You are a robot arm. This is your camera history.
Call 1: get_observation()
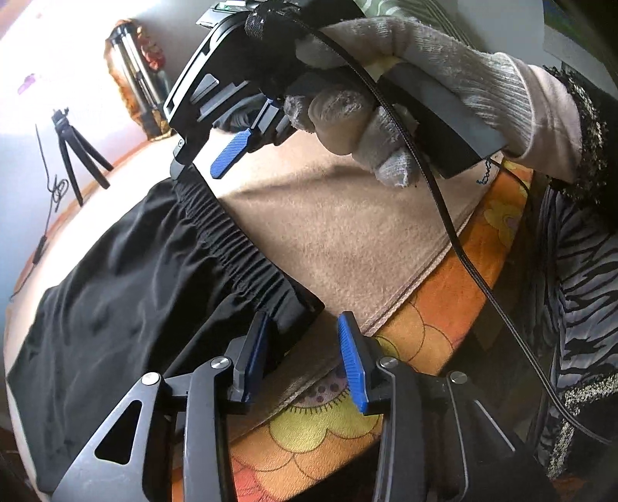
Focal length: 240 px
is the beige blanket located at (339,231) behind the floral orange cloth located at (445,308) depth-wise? yes
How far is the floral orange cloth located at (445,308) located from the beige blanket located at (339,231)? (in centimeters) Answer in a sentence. A straight line from the floral orange cloth located at (445,308) to the beige blanket located at (339,231) would be 8.1 cm long.
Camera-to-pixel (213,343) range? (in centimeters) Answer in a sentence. Seen from the camera, pixel (213,343) lies at a depth of 11.1 cm.
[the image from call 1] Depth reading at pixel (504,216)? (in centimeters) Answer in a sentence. Along the camera's viewing axis, pixel (504,216) is 13.8 cm out.
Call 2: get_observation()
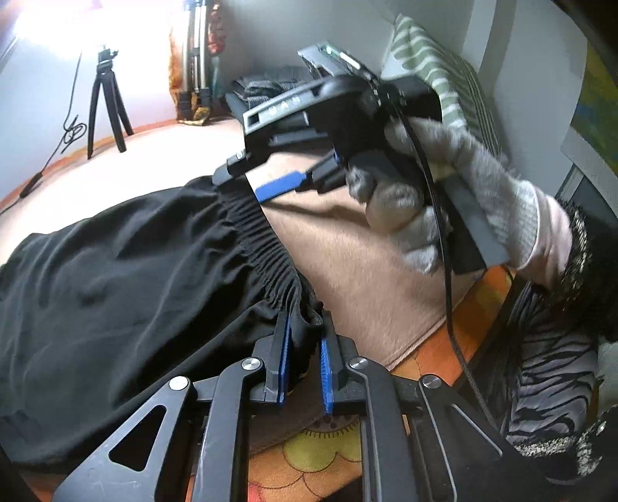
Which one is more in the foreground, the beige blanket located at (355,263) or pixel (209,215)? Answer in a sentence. Comparing the beige blanket located at (355,263) with pixel (209,215), the nearer to the camera is pixel (209,215).
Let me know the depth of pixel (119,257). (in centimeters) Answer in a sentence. Pixel (119,257) lies at roughly 15.0 cm from the camera.
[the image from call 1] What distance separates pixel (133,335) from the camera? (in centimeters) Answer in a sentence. Pixel (133,335) is at a depth of 11.8 cm.
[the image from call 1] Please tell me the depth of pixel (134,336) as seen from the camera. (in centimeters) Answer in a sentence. Pixel (134,336) appears at a camera distance of 11.8 cm.
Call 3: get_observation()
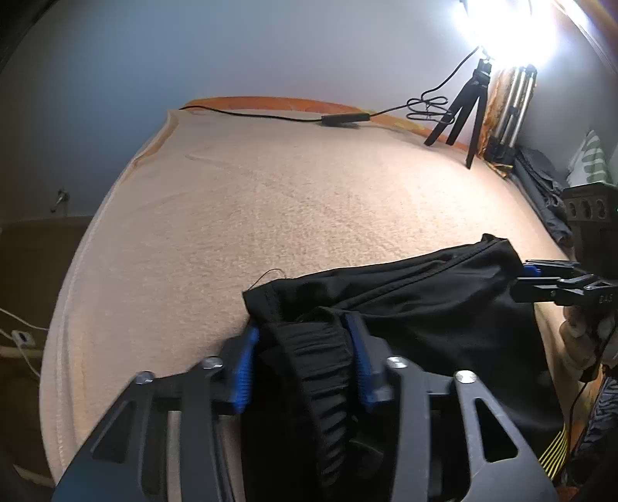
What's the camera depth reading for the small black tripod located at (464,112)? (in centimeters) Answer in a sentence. The distance between the lens and the small black tripod located at (464,112) is 26.7 cm.
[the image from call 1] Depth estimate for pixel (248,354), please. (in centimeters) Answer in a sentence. The z-distance from the camera to pixel (248,354) is 8.1 cm.
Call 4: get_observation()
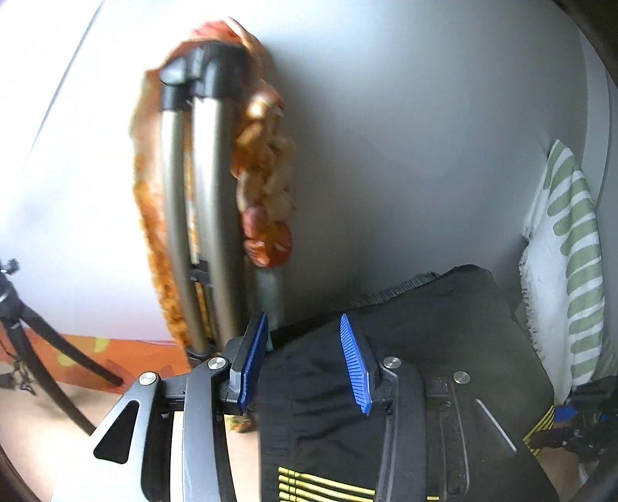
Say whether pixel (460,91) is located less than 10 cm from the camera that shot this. no
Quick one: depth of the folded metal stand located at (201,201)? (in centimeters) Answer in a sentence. The depth of the folded metal stand located at (201,201) is 11.6 cm.
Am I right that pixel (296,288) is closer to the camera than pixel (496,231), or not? yes
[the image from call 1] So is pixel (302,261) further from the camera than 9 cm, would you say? yes
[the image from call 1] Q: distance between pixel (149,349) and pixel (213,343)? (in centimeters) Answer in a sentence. Measured in 3D, the distance from pixel (149,349) to pixel (213,343) is 4.2 cm.
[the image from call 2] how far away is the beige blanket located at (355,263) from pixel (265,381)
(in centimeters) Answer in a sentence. Between pixel (265,381) and the beige blanket located at (355,263), the distance is 13.8 cm.
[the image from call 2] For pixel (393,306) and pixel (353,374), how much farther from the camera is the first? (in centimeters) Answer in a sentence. From the camera, pixel (393,306) is more distant than pixel (353,374) by 9.3 cm.
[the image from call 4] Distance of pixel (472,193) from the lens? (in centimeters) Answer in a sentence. Relative to the camera, pixel (472,193) sits at a depth of 23.0 cm.
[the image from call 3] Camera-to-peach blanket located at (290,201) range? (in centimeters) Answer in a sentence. The camera's distance to the peach blanket located at (290,201) comes out to 17.6 cm.
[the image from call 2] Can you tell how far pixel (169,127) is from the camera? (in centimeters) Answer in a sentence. Pixel (169,127) lies at roughly 34.0 cm from the camera.
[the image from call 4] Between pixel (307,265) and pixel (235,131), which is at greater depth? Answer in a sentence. Between pixel (307,265) and pixel (235,131), the more distant from the lens is pixel (307,265).
